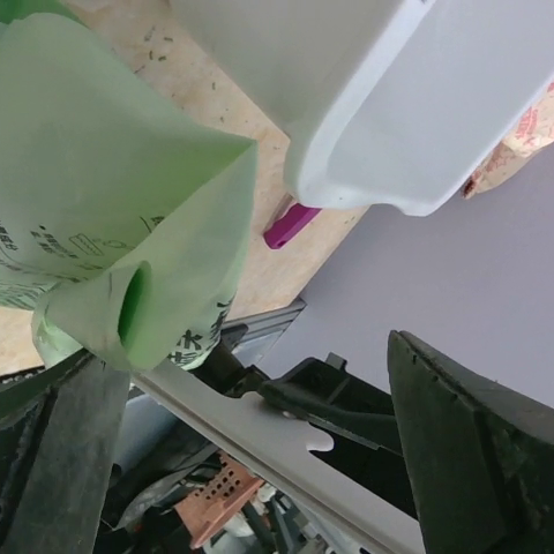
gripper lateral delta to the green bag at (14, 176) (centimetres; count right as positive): -7.2
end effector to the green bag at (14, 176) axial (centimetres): 3.5
